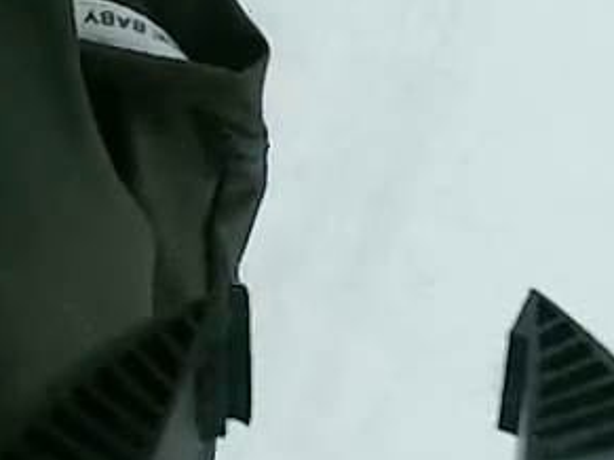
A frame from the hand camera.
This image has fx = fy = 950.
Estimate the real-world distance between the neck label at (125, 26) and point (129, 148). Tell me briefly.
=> The 3D distance between the neck label at (125, 26) and point (129, 148) comes to 2 centimeters.
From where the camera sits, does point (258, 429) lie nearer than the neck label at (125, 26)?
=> no
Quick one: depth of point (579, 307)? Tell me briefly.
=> Seen from the camera, point (579, 307) lies at a depth of 22 centimeters.
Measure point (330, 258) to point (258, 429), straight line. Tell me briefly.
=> A straight line from point (330, 258) to point (258, 429) would be 4 centimeters long.
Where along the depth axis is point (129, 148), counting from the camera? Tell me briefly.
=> Seen from the camera, point (129, 148) lies at a depth of 17 centimeters.
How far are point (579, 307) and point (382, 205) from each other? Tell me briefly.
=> The estimated distance from point (382, 205) to point (579, 307) is 5 centimeters.
